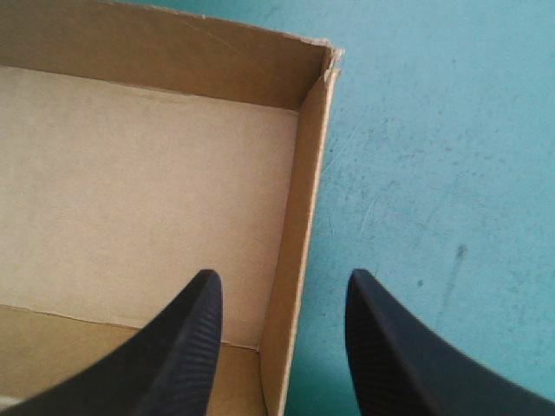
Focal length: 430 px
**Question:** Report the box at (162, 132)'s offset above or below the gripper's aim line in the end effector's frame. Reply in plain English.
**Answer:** I'd say 0.005 metres up.

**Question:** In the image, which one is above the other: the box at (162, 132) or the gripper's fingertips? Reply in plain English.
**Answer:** The box at (162, 132) appears above the gripper's fingertips in the image.

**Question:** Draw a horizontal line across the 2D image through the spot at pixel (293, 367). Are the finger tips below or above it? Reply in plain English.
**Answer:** In the 2D image, the finger tips are above the spot at pixel (293, 367).

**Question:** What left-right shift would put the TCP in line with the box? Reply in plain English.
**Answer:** Roughly 0.080 metres left.

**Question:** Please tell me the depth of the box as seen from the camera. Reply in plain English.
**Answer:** The camera is 0.295 metres from the box.

